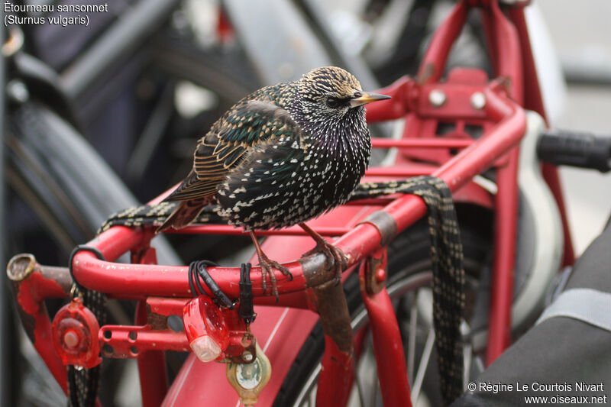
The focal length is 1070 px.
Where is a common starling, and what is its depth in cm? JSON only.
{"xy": [281, 158], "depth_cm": 71.7}
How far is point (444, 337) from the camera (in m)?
0.865
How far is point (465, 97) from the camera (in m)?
1.071
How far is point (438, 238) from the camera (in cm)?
84.6
